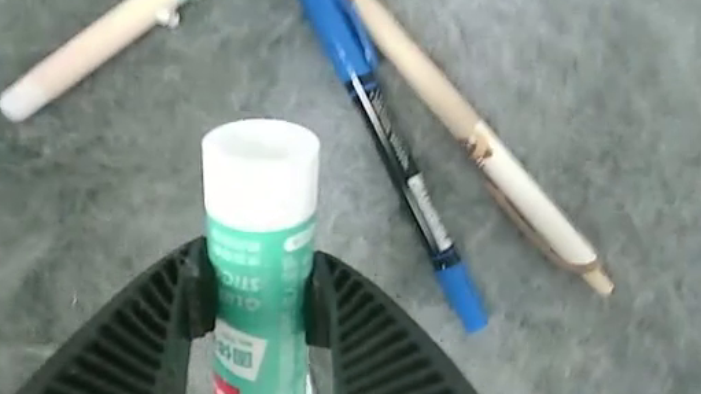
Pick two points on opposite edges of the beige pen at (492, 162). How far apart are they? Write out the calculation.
True size: about 14.3 cm
Edges: (354, 2), (605, 294)
Size in the image = sqrt((605 - 354)^2 + (294 - 2)^2) = 385 px
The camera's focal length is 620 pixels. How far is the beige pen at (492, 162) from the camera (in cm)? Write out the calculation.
Distance = focal length * true size / size in the image = 620 * 14.3 / 385 = 23.0 cm
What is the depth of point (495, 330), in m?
0.230
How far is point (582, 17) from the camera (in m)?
0.237
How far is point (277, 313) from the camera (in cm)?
12.1
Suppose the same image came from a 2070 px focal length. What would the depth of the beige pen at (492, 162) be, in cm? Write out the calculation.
Distance = focal length * true size / size in the image = 2070 * 14.3 / 385 = 76.9 cm
